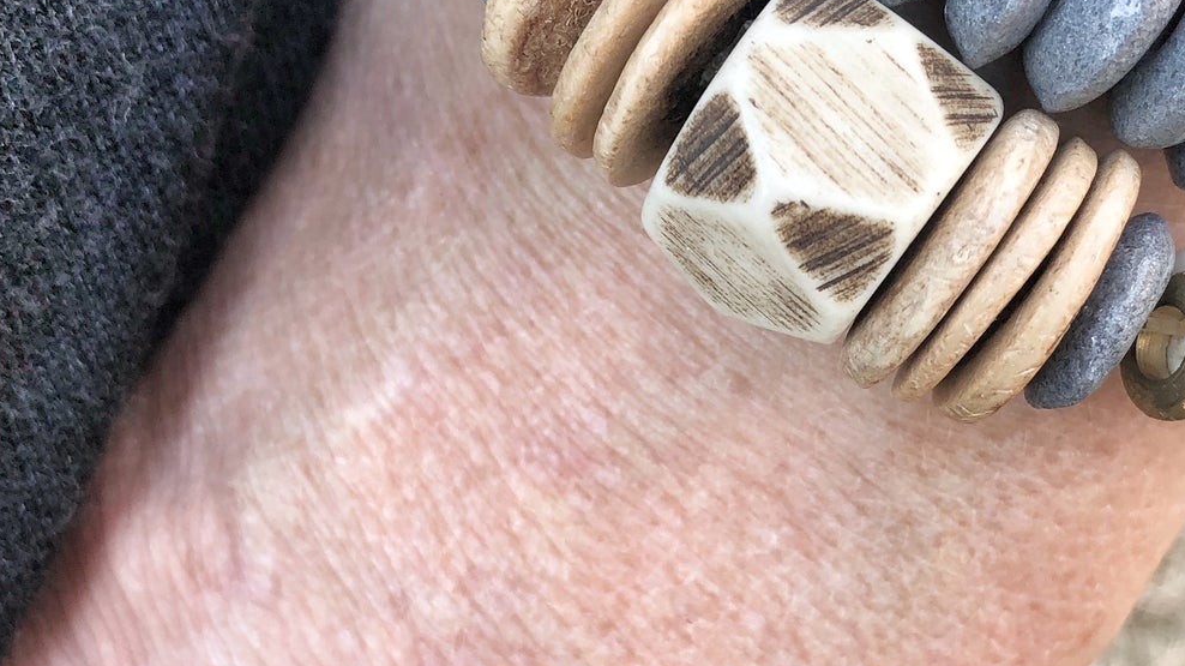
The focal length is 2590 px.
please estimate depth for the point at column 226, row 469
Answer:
~0.191 meters
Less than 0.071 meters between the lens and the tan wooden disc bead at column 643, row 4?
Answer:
no
